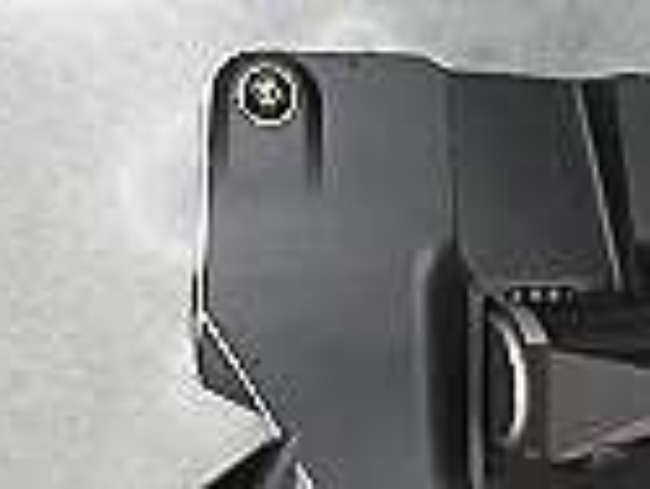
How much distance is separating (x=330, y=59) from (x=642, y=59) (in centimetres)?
69.0

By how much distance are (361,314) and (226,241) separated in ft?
0.433

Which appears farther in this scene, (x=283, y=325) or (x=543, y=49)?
(x=543, y=49)

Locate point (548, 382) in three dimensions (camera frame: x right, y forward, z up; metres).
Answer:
(0.153, 0.311, -0.094)

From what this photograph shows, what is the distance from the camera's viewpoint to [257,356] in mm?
399

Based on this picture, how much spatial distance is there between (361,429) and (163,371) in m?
0.409

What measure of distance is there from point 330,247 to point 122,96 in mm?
470

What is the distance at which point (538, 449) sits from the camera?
1.054ft

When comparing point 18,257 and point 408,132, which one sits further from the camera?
point 18,257

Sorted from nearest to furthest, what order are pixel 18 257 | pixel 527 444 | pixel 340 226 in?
pixel 527 444 → pixel 340 226 → pixel 18 257

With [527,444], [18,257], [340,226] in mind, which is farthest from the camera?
[18,257]

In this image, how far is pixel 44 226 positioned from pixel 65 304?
11.3 cm

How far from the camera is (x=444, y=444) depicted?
0.385 meters

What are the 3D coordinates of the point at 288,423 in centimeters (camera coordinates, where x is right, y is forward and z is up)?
(-2.9, 38.8, -14.6)

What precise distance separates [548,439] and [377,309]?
165mm

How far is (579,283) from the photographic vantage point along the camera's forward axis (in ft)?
1.536

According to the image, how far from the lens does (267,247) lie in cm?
41.4

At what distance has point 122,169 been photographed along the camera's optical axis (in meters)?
0.708

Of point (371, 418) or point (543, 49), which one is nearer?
point (371, 418)

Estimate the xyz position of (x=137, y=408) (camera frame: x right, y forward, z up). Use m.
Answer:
(-0.265, 0.697, -0.234)

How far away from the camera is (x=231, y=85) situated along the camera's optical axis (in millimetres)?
426

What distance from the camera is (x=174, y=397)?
2.300 feet

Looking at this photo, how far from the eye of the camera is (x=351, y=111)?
1.443 ft
